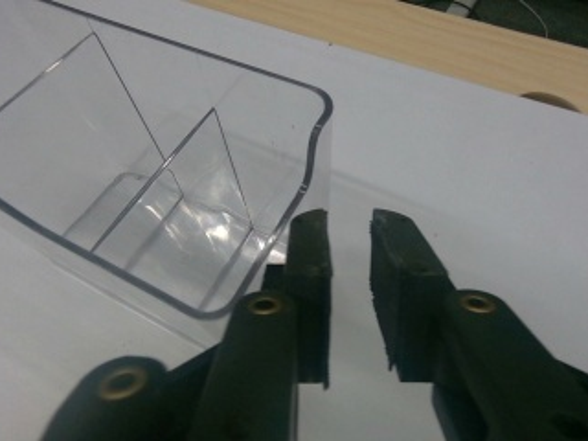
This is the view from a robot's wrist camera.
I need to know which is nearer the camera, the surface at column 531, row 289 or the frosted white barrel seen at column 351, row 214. not in view
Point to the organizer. column 111, row 155
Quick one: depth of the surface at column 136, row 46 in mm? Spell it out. one hundred twenty-five millimetres
